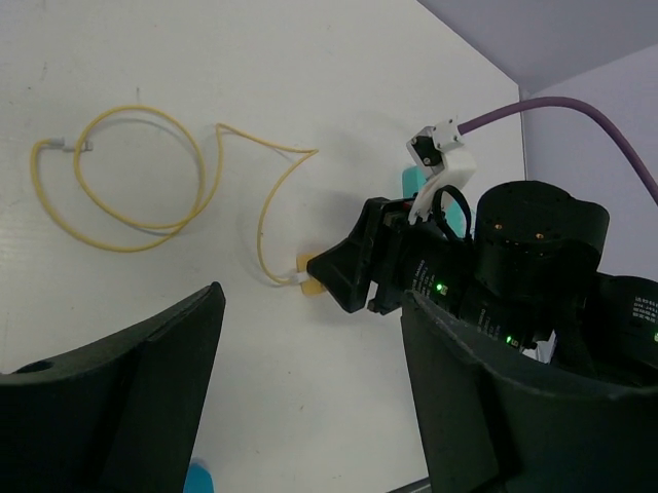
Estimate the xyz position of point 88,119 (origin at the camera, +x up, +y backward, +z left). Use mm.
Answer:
(100, -307, 184)

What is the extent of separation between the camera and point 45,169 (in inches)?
11.27

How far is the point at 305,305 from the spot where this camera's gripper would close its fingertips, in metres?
0.277

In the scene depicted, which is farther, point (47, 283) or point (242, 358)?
point (242, 358)

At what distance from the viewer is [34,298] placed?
274mm

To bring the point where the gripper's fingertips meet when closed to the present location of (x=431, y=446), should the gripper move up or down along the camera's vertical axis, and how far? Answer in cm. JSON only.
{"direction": "down", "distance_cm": 3.5}

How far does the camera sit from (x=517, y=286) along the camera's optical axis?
243mm

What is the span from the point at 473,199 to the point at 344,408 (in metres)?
0.409

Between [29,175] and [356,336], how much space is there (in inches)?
13.44

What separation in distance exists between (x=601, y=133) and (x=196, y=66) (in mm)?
781

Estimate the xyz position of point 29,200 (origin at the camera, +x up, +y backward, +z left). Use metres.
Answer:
(0.034, -0.278, 0.209)

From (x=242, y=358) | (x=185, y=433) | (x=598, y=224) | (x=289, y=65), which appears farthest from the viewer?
(x=289, y=65)

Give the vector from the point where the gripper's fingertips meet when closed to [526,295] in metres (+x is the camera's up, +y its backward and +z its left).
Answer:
(-0.011, -0.097, -0.129)

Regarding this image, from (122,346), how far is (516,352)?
8.7 cm

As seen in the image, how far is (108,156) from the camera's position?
314mm

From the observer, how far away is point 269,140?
1.363 feet

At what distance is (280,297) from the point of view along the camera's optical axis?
0.403m

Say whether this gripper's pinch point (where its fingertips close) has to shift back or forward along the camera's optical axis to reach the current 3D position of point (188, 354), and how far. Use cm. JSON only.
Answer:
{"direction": "back", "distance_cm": 3.4}

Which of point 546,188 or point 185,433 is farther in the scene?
point 546,188

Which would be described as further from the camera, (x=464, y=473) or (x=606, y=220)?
(x=606, y=220)

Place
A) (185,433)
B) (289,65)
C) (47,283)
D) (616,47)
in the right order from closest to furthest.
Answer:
(185,433) → (47,283) → (289,65) → (616,47)

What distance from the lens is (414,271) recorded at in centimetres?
31.4

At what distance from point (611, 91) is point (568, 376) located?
0.930 m

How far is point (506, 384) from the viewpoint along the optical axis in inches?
2.59

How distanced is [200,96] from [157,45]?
0.053 m

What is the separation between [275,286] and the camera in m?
0.401

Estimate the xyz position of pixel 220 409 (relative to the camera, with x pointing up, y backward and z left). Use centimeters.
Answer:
(-14.0, -35.0, 9.4)
